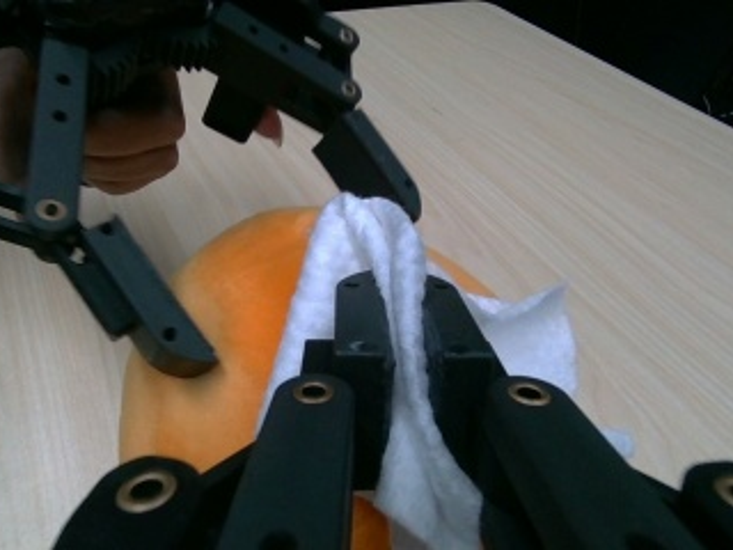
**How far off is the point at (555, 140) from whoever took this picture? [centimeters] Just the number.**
40.9

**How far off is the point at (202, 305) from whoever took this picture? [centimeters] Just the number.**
11.4

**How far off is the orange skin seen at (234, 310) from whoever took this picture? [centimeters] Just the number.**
10.8

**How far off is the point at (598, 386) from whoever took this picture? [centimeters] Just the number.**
24.1

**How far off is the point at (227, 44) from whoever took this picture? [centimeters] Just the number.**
14.7

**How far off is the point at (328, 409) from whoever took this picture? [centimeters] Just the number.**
6.4

